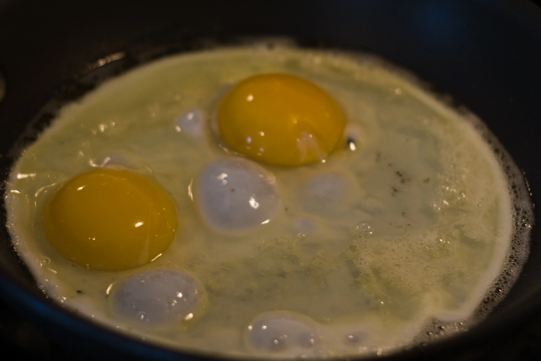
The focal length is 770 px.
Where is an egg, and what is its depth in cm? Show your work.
Pixel: (110, 220)
Edge pixels: (43, 219), (176, 220)
Apparent size = sqrt((176 - 43)**2 + (220 - 219)**2) = 133 px
True size ~ 4.2 cm
Depth = focal length * true size / apparent size = 770 * 4.2 / 133 = 24.3 cm
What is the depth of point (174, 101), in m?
0.298
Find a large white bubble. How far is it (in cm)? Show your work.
Pixel: (158, 296)
Edge pixels: (112, 300), (203, 291)
Apparent size = sqrt((203 - 112)**2 + (300 - 291)**2) = 91 px
True size ~ 2.8 cm
Depth = focal length * true size / apparent size = 770 * 2.8 / 91 = 23.7 cm
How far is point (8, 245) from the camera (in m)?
0.247
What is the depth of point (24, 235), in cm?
25.0
